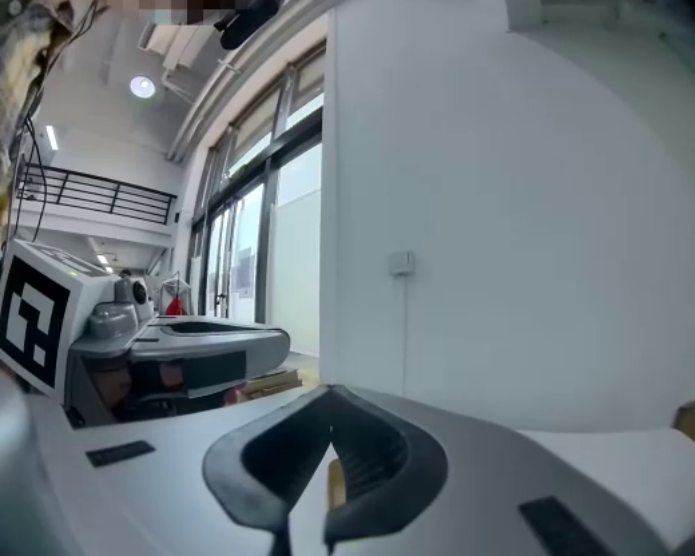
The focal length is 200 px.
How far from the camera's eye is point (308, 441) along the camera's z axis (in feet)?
0.259

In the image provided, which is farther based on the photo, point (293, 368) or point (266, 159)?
point (266, 159)

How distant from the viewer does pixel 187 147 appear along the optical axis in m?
3.284

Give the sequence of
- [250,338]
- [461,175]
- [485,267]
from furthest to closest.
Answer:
[461,175]
[485,267]
[250,338]

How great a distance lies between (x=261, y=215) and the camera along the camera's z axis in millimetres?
1736

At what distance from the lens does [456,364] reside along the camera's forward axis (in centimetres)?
58.6

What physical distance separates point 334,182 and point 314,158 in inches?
35.85

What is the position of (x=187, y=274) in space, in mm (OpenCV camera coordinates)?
(-2828, -77, 2987)

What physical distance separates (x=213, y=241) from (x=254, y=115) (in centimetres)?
223.0

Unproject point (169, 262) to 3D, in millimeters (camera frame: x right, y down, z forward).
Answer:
(-3345, -315, 3005)

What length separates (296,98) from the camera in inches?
79.05

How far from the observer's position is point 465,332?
1.926 feet

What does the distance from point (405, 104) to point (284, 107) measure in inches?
79.39

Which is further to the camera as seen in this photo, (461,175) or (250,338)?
(461,175)

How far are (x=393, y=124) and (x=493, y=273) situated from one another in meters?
0.787

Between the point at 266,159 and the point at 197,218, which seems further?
the point at 197,218

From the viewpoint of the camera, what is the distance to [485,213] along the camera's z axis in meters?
0.594

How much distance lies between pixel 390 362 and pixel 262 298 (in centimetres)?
130.6

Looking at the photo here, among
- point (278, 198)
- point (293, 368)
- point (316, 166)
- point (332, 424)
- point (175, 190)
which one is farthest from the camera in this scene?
point (175, 190)

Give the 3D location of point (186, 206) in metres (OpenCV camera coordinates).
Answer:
(-2.976, -1.364, 3.013)

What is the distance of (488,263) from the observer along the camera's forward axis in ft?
1.894

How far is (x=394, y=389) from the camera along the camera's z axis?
26.72 inches

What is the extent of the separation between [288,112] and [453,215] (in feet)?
8.152
